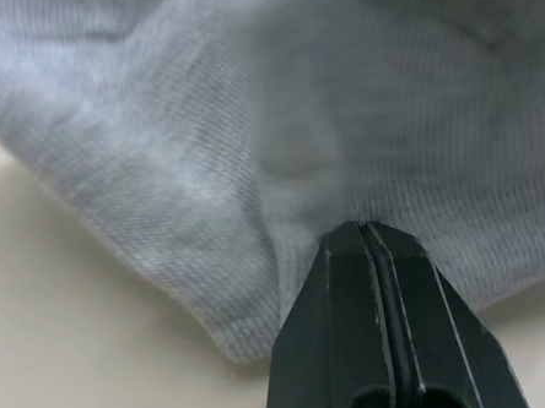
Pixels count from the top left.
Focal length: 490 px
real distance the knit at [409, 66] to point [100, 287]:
2.7 inches
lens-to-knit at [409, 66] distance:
3.3 inches
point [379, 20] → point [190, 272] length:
2.2 inches
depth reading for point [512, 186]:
3.4 inches
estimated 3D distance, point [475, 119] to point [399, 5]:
1.0 inches
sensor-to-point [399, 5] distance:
3.2 inches
